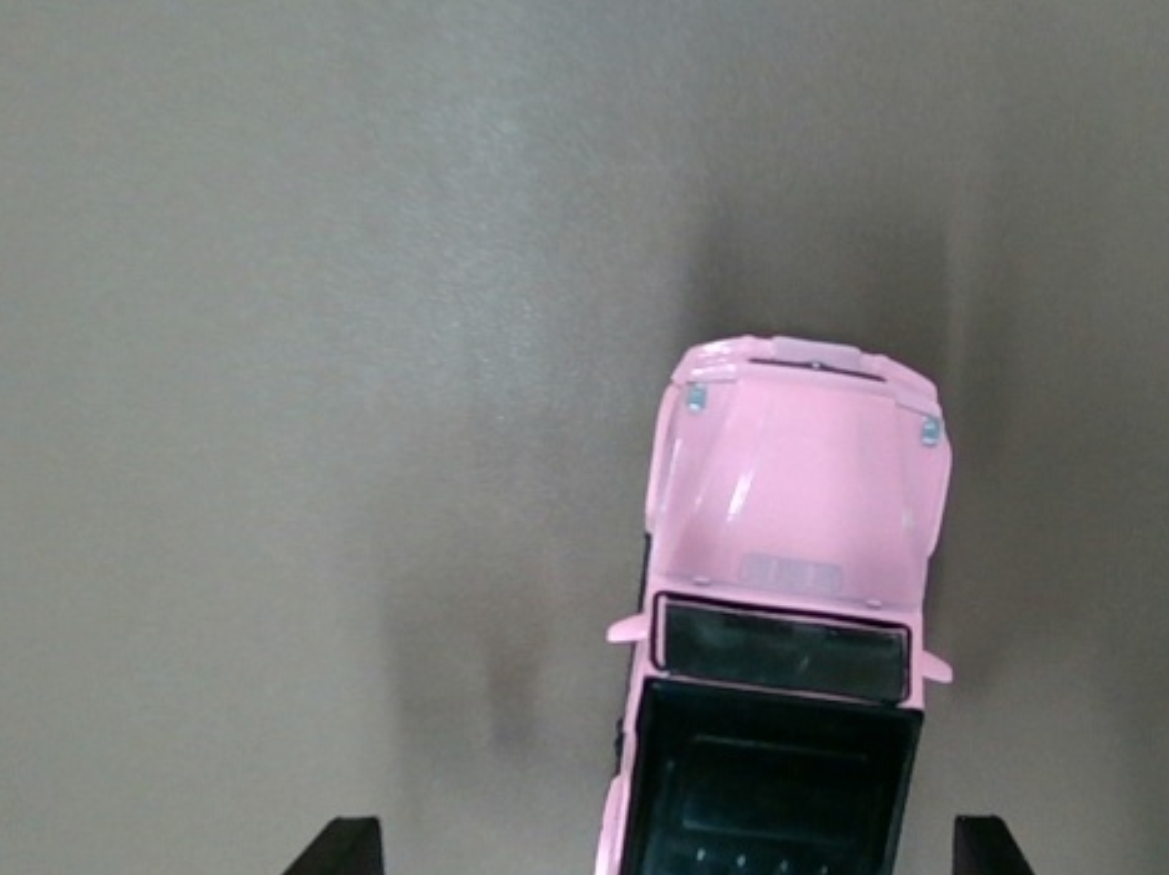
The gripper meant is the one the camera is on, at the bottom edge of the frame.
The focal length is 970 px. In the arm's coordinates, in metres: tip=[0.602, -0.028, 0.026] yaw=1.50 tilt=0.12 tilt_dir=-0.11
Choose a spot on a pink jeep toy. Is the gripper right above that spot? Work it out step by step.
Pink jeep toy: pixel (773, 714)
Where the gripper would land: (669, 837)
Offset right in the image ≈ 0.017 m
Offset up in the image ≈ 0.031 m
Image right, in the arm's axes = (cos(yaw), sin(yaw)) = (cos(1.50), sin(1.50)) = (0.071, 0.997)
Image up, in the arm's axes = (-sin(yaw), cos(yaw)) = (-0.997, 0.071)
Move = offset right · image right + offset up · image up = 0.017 · (0.071, 0.997) + 0.031 · (-0.997, 0.071) = (-0.030, 0.019) m
Goal = tip + move = (0.602, -0.028) + (-0.030, 0.019) = (0.572, -0.009) m
Length of the move = √((-0.030)² + 0.019²) = 0.036 m
Lined up (within 0.02 m)? 0.036 ≥ 0.02, so no
